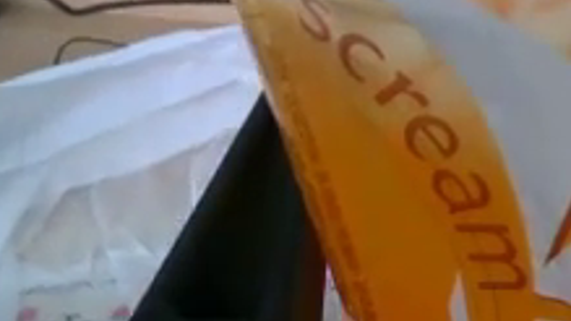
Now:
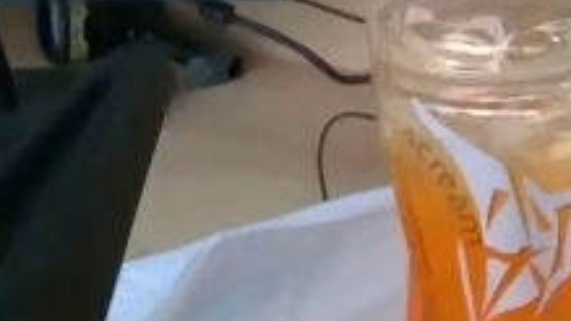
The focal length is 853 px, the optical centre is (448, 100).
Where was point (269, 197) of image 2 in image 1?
hidden
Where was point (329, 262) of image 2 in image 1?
[40, 111]
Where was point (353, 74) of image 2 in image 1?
[83, 7]
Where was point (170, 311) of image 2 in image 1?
out of view
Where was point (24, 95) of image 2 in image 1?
out of view
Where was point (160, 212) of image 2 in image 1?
out of view
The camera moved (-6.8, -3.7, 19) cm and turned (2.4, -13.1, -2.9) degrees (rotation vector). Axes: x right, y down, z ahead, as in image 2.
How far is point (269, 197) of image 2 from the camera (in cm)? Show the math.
Match in image 1: hidden, so can't triangulate
Estimated depth ≈ 47.9 cm
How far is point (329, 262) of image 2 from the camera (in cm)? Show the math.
Match in image 1: (40, 111)
Lens distortion: small
With the camera's turn undone = (40, 111) rotated by (-2.4, 13.1, 2.9) degrees = (258, 130)
Disparity in y = 130 - 262 = -132 px
Pixels from centre = 130 - 100 = 30 px
Depth = (focal length · move down - pixels from centre · move ahead) / disparity = (853 · (-3.7) - 30 · 19) / (-132) = (-3156.1 - 570) / (-132) = -3726.1 / (-132) = 28.2 cm
